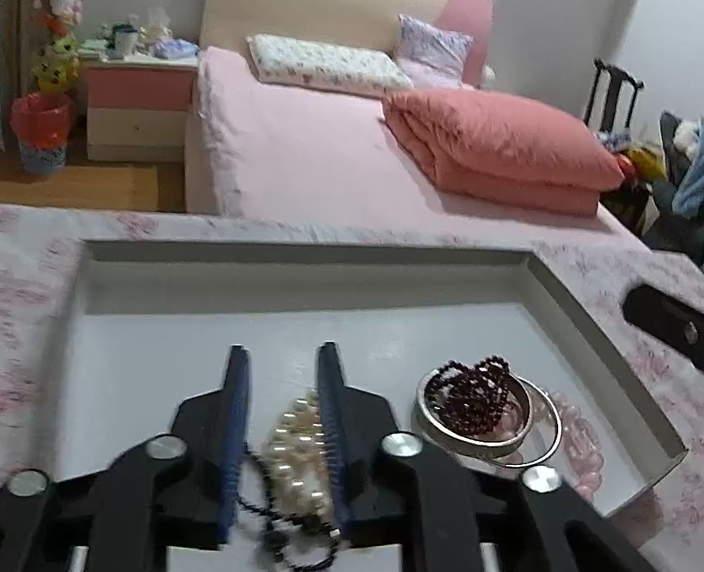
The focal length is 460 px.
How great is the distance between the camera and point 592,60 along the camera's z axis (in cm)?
257.8

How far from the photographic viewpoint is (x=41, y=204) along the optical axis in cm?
138.0

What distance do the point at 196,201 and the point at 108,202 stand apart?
528 mm

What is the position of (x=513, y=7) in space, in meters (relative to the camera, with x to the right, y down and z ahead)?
(0.996, -1.547, 2.175)

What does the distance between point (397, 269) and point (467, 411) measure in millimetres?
113

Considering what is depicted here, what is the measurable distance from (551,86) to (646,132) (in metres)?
0.71

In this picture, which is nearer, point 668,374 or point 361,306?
point 361,306

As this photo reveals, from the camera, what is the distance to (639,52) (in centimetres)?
232.0

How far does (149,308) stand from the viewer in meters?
0.24

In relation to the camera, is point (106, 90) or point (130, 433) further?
point (106, 90)

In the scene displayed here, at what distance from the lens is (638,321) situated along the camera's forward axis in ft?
0.54

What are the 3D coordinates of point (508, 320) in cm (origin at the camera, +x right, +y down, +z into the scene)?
(11.7, 2.7, 33.0)

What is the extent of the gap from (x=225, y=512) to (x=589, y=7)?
3.31 metres

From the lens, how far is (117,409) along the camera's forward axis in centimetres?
18.8

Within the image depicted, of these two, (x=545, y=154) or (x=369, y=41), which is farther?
(x=369, y=41)

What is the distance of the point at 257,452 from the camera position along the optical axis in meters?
0.19

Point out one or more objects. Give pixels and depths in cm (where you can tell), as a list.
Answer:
- dark bead string (296, 549)
- tray (608, 347): 28.7 cm
- pearls (300, 452): 19.6 cm

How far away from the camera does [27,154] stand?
4.723ft
